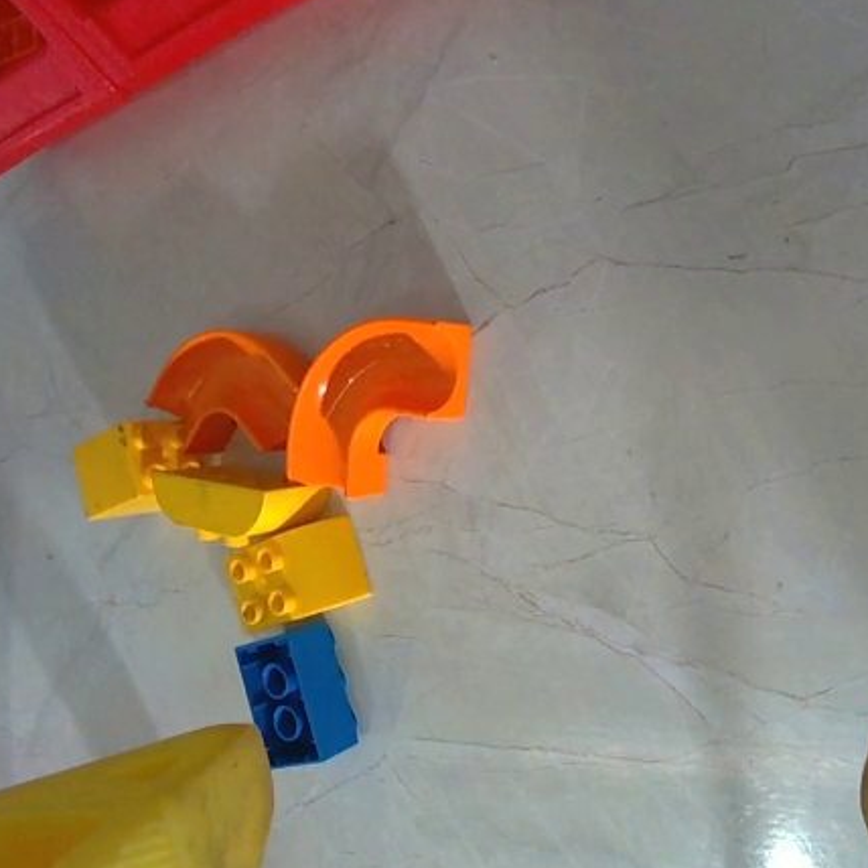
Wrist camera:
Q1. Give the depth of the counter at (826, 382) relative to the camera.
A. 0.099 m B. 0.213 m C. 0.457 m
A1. B

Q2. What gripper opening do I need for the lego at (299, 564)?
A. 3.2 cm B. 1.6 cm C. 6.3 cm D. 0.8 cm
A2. A

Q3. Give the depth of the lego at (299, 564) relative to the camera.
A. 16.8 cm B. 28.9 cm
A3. B

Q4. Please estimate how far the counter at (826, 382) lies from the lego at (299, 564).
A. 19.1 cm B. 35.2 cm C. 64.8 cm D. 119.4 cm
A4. A

